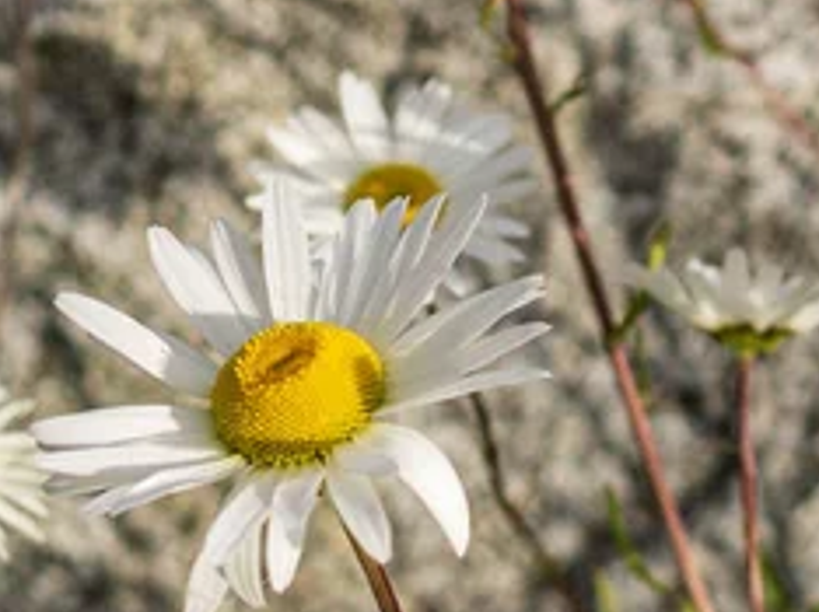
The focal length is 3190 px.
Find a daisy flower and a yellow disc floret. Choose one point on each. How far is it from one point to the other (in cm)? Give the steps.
Daisy flower: pixel (295, 386), depth ≈ 27.6 cm
Yellow disc floret: pixel (295, 393), depth ≈ 27.5 cm
Offset across the image ≈ 0.1 cm
Depth offset = 27.6 - 27.5 = 0.1 cm
Total distance = √(offset across the image² + depth offset²) = √(0.1² + 0.1²) = 0.1 cm
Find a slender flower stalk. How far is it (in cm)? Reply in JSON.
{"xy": [589, 257], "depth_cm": 34.7}
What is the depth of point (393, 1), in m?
0.41
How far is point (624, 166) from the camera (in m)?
0.41
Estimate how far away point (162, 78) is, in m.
0.41
